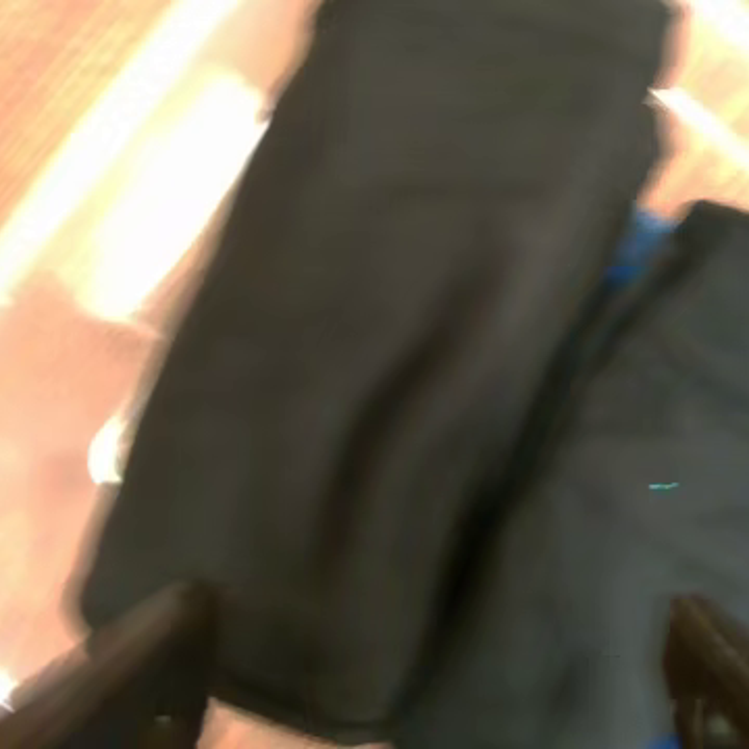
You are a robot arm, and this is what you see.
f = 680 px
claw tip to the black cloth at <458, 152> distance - 13.8 cm
